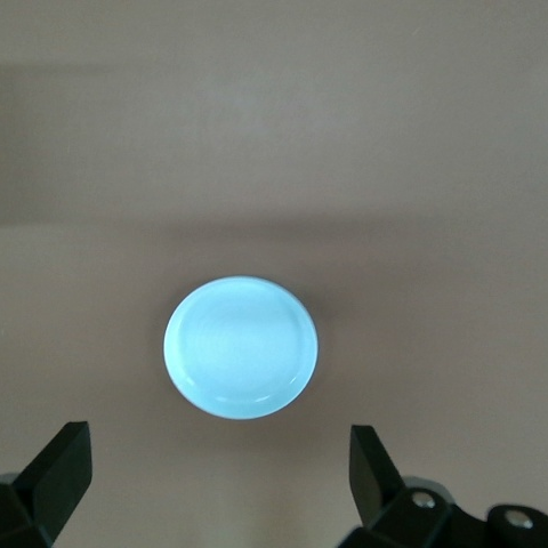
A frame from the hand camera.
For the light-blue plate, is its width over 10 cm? Yes
